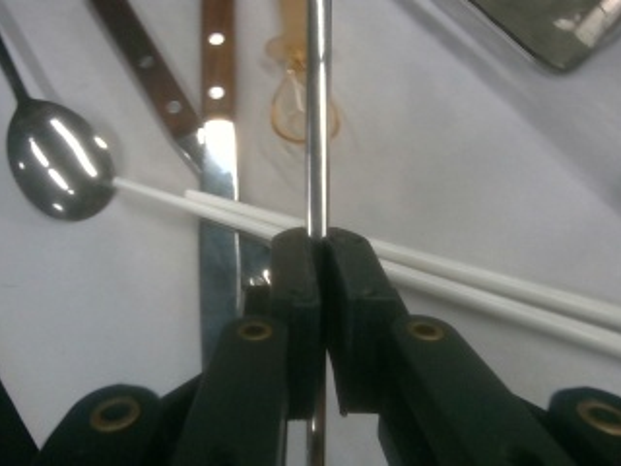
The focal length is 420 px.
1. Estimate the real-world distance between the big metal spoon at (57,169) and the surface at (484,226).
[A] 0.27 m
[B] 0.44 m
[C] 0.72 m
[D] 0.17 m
D
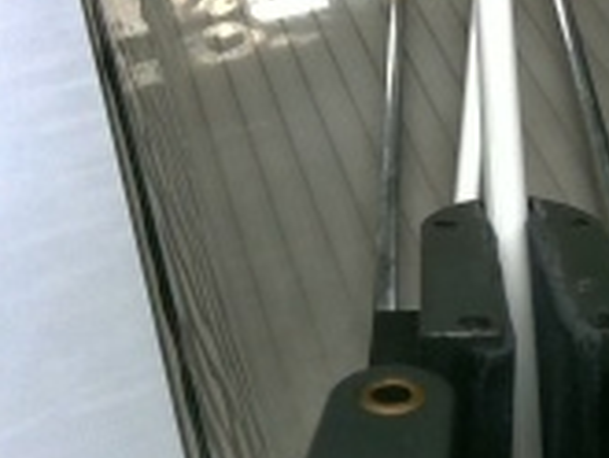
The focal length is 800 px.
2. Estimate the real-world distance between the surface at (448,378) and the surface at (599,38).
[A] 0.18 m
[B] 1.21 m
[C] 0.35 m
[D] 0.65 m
A
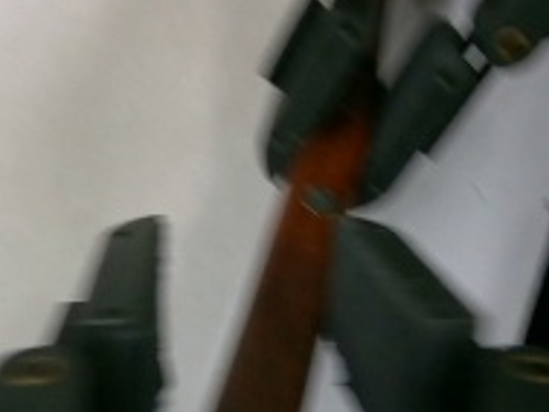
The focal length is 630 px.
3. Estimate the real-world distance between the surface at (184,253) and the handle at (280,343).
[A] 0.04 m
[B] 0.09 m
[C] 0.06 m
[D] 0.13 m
C
